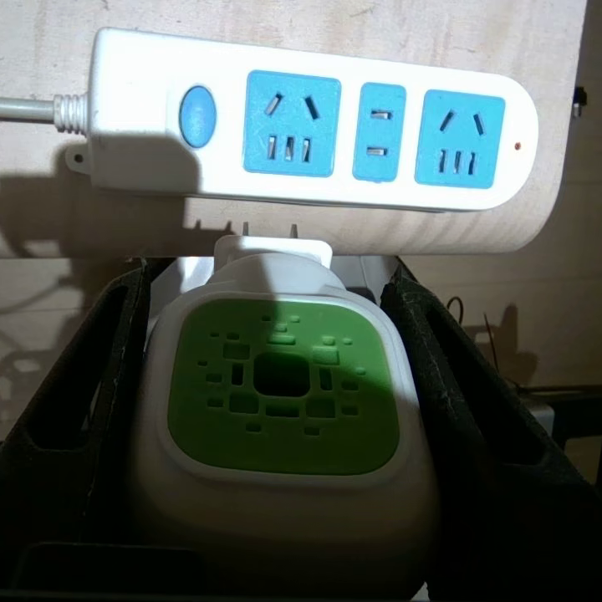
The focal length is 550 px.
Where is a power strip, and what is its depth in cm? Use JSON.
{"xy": [216, 119], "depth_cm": 19.2}
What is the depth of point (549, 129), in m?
0.244
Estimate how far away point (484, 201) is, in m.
0.216
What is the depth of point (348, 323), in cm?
9.5
